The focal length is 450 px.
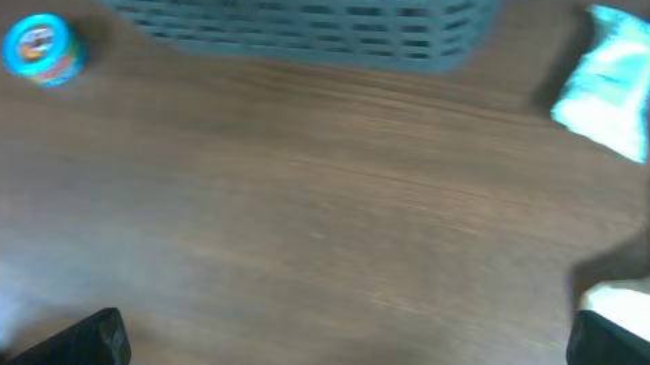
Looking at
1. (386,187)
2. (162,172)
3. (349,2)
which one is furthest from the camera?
(162,172)

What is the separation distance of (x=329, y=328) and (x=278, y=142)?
0.584 feet

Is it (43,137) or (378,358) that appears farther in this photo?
(43,137)

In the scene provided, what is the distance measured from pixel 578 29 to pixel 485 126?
0.129 meters

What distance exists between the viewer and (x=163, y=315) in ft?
1.366

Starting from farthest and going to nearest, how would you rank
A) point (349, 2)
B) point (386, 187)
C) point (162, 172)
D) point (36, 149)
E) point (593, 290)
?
point (36, 149), point (162, 172), point (386, 187), point (593, 290), point (349, 2)

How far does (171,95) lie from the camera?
1.565ft

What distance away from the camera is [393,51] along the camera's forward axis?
36.8cm

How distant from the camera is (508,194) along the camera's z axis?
1.218 ft

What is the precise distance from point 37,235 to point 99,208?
0.237 ft

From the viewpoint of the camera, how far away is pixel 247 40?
0.413m

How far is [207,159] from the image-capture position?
447 millimetres

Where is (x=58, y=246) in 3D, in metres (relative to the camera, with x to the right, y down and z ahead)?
(-0.267, 0.064, 0.461)

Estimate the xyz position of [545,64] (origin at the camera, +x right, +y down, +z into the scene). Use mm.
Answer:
(202, -108, 392)

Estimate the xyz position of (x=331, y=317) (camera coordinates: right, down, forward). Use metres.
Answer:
(0.007, 0.115, 0.380)

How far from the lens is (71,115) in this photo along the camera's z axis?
0.500 metres

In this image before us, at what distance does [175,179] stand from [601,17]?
41.5cm

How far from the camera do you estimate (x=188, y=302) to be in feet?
1.357

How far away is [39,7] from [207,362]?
0.477 m

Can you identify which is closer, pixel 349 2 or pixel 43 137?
pixel 349 2

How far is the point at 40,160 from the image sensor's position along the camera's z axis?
49.3 cm

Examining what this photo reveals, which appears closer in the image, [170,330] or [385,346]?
[385,346]

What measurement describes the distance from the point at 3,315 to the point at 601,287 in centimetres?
54.0
